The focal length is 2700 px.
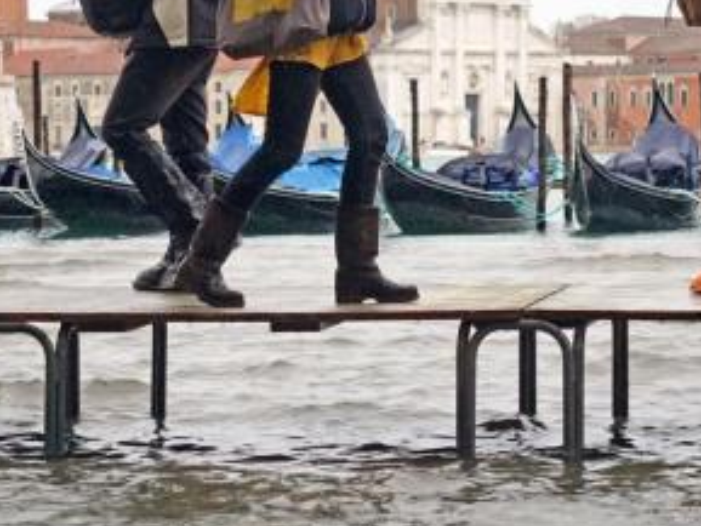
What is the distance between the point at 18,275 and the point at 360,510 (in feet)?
48.7

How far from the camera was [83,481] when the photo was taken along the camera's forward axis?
5877 millimetres

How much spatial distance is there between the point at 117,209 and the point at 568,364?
887 inches

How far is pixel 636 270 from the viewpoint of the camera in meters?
20.3

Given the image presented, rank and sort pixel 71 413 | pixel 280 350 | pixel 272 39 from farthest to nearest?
pixel 280 350, pixel 71 413, pixel 272 39

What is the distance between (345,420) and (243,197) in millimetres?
1625

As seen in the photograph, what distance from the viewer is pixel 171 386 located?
8.61 m

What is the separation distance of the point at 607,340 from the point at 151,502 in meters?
5.42

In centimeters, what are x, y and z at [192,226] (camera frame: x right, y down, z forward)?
(-37, -8, 629)

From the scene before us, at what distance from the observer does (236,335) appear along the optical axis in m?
11.2

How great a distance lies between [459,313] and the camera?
567cm

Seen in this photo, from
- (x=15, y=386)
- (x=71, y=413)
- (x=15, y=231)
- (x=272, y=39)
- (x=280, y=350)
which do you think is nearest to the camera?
(x=272, y=39)

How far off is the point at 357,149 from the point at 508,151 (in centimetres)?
2974

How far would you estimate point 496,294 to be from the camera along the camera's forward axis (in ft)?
20.3

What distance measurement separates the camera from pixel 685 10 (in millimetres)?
6044

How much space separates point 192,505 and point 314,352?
15.5 ft

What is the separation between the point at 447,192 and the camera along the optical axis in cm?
2905

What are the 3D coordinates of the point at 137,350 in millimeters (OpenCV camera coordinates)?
(-816, 334, 10314)

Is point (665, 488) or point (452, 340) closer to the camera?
point (665, 488)

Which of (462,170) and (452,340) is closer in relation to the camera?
(452,340)

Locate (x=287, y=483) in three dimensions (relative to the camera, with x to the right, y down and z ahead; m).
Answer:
(-0.14, 0.48, 5.88)

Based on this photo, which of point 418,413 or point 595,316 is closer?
point 595,316

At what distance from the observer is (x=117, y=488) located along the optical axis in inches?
227
